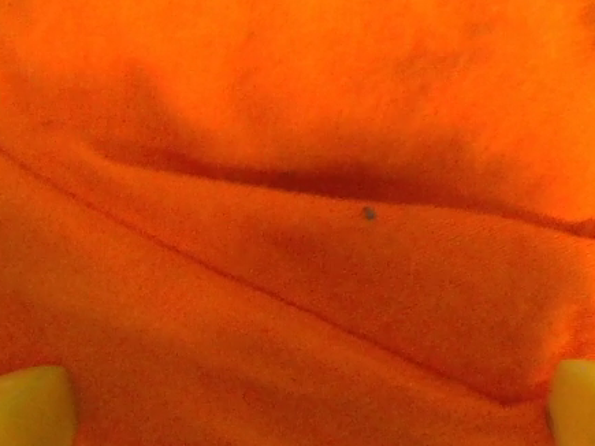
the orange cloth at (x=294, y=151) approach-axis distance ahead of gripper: 2.7cm.
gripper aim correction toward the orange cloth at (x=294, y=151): Left 0.3cm; up 3.4cm.
